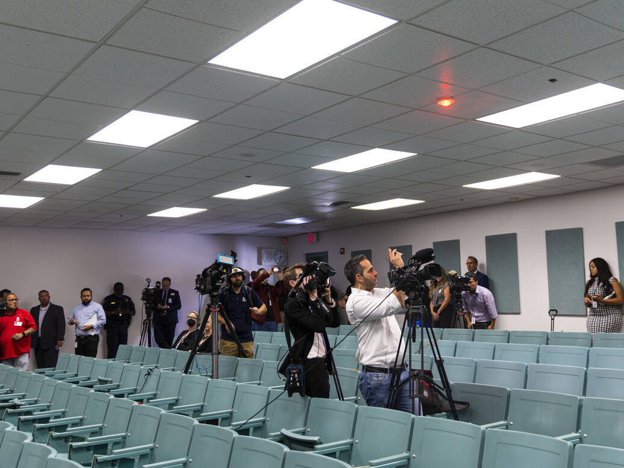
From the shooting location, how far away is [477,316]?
30.7 ft

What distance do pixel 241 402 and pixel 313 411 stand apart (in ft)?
2.59

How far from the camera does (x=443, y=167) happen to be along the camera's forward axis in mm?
7166

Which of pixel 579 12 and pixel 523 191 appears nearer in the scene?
pixel 579 12

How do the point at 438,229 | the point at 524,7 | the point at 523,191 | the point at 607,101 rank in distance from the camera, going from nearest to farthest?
the point at 524,7
the point at 607,101
the point at 523,191
the point at 438,229

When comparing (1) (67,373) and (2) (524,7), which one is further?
(1) (67,373)

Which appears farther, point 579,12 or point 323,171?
point 323,171

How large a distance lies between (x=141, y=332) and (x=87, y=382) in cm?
634

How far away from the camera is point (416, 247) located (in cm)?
1162

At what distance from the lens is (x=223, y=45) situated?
11.8 ft

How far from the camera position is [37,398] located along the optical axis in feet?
18.3

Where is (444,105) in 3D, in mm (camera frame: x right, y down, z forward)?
(1150, -1120, 4837)

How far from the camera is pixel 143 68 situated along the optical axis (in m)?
3.92

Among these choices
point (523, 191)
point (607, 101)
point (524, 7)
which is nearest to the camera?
point (524, 7)

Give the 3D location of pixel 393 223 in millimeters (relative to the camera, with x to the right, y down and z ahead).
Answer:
(1771, -236, 12181)

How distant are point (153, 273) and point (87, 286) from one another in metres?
1.50

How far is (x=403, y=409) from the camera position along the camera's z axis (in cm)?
369

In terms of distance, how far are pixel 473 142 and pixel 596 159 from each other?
77.5 inches

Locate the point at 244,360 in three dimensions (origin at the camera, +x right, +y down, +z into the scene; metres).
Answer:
(-0.70, 1.31, 5.83)

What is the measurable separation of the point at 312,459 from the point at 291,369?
132cm

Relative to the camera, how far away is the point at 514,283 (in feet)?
32.4

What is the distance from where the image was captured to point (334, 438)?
3.46m

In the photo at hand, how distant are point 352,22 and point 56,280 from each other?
34.5 ft
